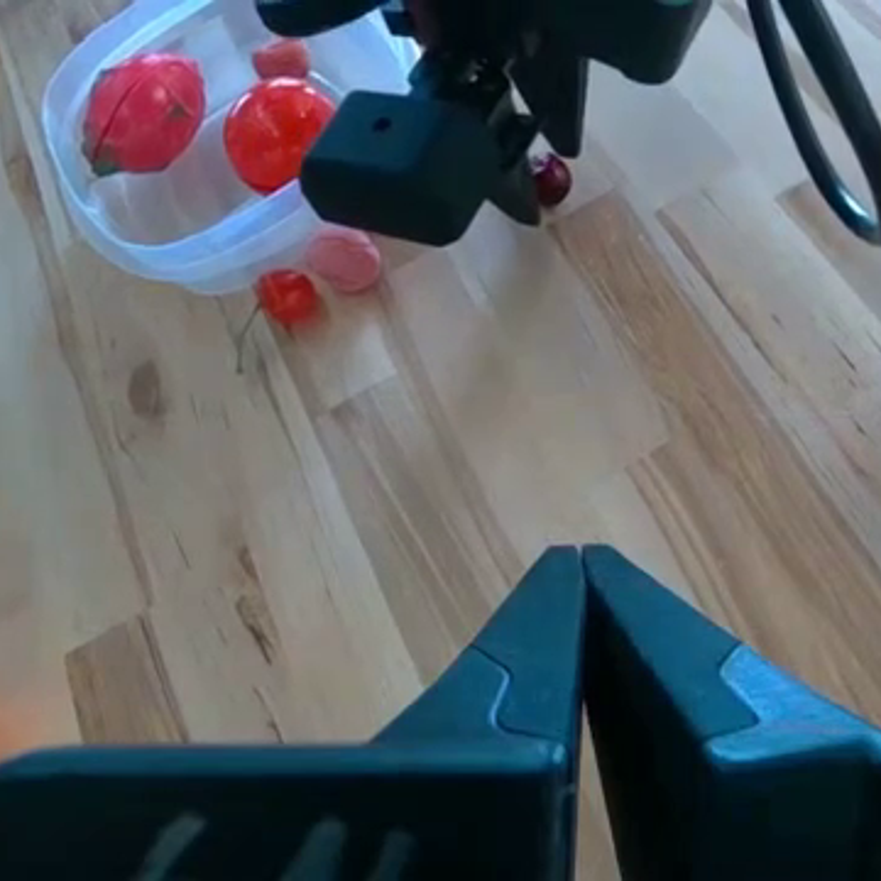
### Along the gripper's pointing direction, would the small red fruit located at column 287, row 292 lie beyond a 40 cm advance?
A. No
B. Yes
A

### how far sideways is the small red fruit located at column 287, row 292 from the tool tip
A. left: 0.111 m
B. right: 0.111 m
A

